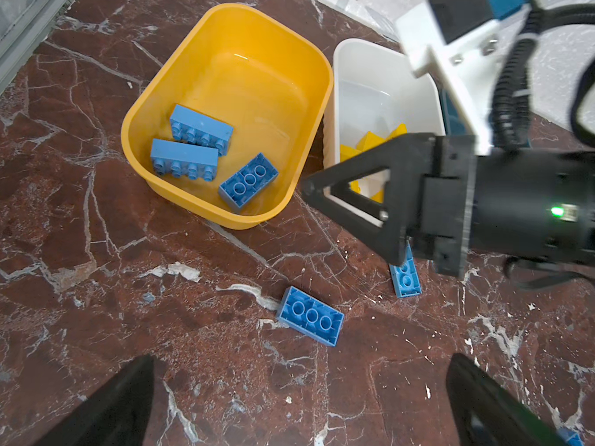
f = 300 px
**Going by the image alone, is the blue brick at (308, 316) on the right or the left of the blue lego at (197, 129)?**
Right.

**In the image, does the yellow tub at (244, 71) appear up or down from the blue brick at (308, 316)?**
Up.

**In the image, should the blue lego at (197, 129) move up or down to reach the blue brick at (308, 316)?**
Down.

